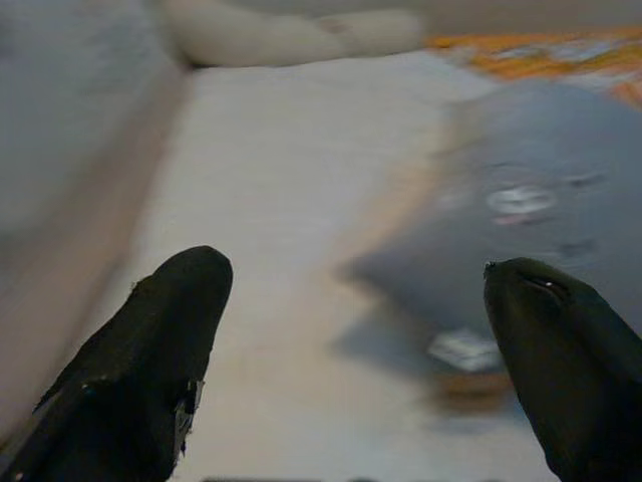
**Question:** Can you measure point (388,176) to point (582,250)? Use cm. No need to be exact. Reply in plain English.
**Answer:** Measured point to point, point (388,176) and point (582,250) are 33 centimetres apart.

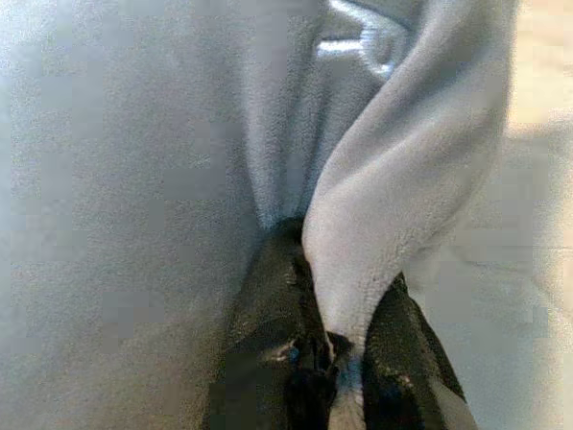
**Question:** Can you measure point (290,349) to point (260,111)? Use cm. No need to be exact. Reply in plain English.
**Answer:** Measured point to point, point (290,349) and point (260,111) are 5 centimetres apart.

